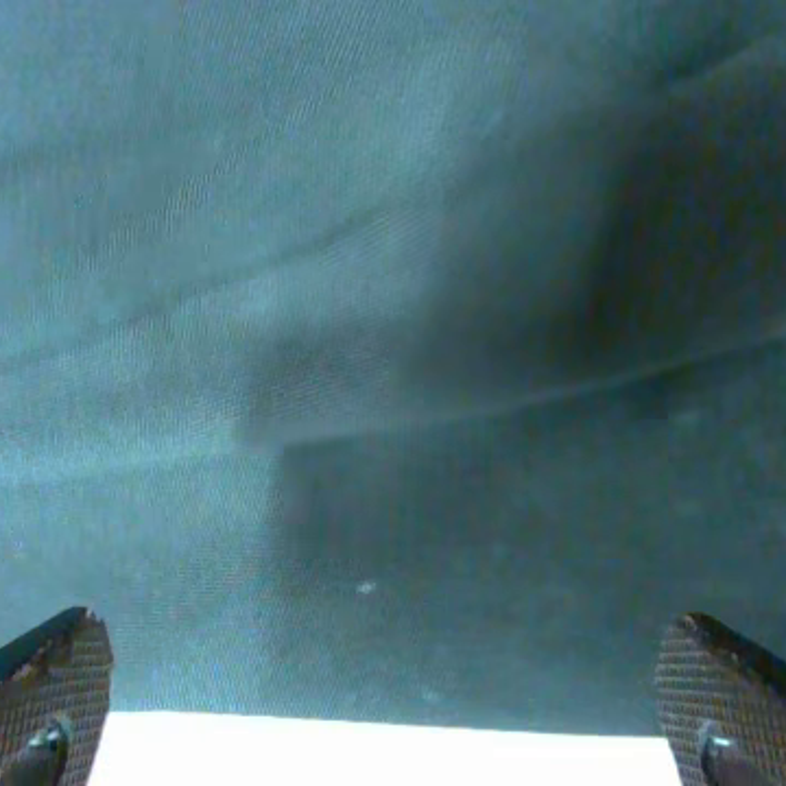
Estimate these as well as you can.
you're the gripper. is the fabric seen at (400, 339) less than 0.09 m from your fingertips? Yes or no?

Yes

